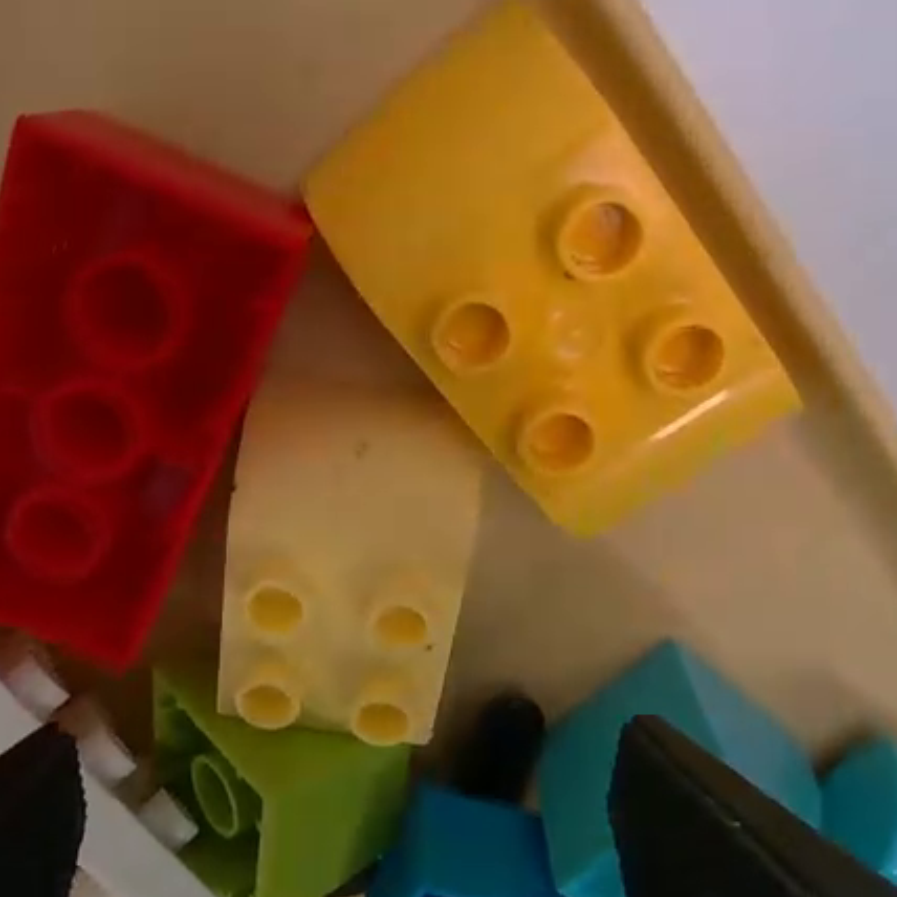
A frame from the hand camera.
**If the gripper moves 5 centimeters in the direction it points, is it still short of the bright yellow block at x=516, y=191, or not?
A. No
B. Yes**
A.

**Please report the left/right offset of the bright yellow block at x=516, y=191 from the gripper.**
Right 1.8 centimeters.

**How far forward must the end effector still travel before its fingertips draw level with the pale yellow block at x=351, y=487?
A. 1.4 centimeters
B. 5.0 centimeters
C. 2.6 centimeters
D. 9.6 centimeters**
C.

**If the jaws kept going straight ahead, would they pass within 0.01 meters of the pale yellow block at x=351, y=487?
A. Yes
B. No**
B.

